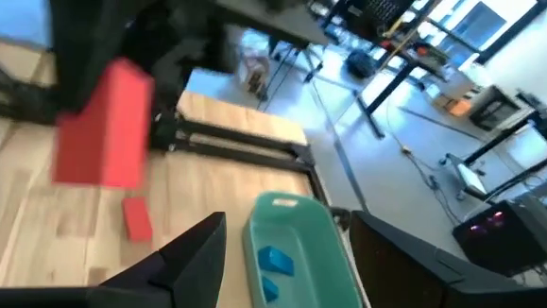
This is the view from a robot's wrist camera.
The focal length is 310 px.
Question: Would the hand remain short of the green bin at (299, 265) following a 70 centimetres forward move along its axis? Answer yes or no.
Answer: No.

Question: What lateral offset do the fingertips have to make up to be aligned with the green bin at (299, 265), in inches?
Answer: Right 2.1 inches.

